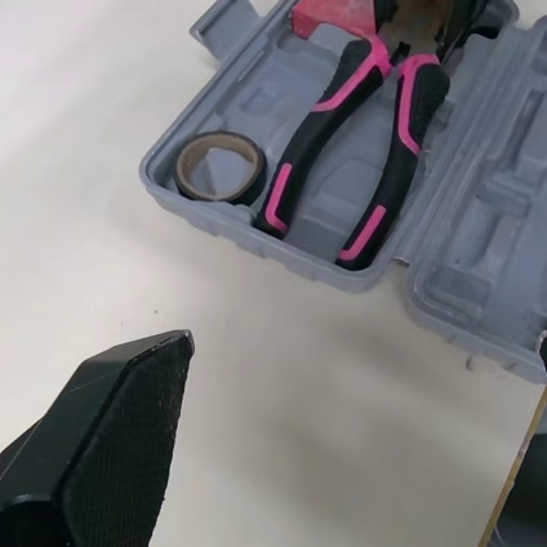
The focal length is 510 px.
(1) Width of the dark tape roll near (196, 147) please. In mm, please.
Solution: 41 millimeters
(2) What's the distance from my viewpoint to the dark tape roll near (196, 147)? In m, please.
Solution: 0.239 meters
